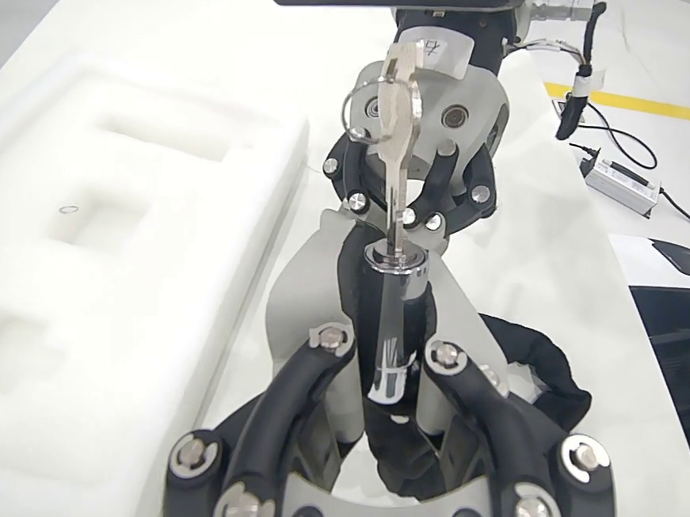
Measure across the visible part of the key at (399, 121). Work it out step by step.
Actual span: about 5.5 cm
Endpoints: (394, 254), (402, 43)
Apparent span = sqrt((402 - 394)^2 + (254 - 43)^2) = 211 px
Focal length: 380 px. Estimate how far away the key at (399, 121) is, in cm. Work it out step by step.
Depth = focal length * actual span / apparent span = 380 * 5.5 / 211 = 9.9 cm
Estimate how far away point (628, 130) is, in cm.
160.8
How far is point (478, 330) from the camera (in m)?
0.095
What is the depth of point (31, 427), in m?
0.171
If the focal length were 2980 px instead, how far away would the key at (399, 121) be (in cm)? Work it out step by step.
Depth = focal length * actual span / apparent span = 2980 * 5.5 / 211 = 77.7 cm
